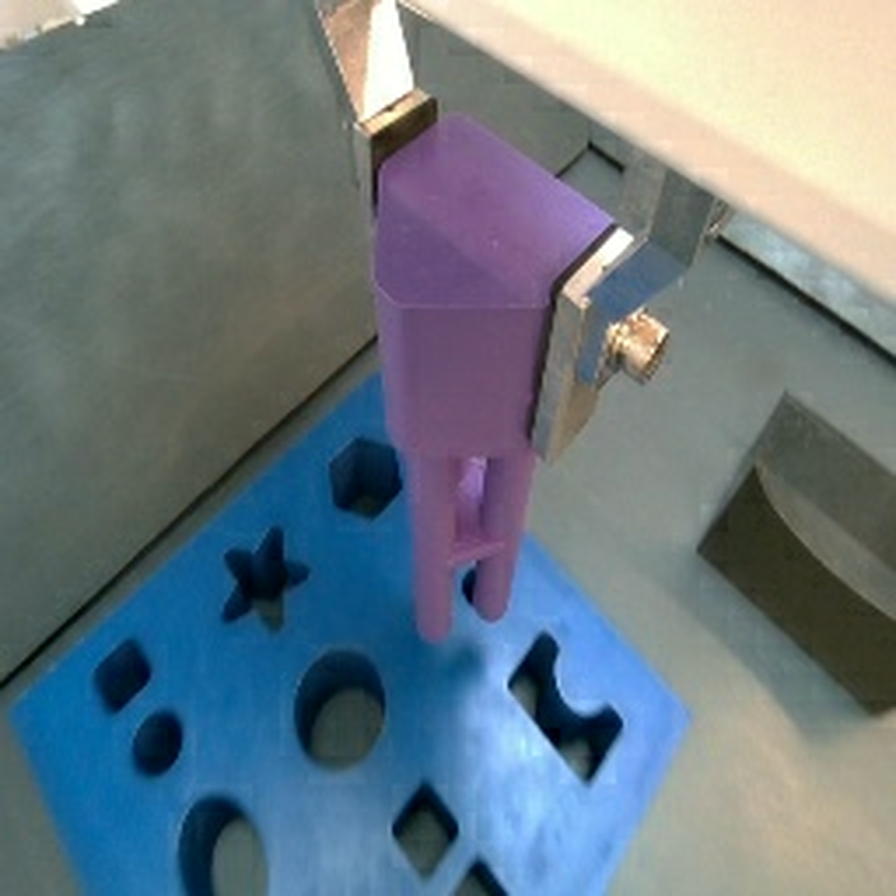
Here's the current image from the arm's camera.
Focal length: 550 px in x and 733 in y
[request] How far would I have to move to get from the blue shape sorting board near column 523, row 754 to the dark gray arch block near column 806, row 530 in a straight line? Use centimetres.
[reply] Somewhere around 24.1 cm.
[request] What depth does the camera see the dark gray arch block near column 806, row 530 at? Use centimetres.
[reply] The dark gray arch block near column 806, row 530 sits about 35.8 cm away.
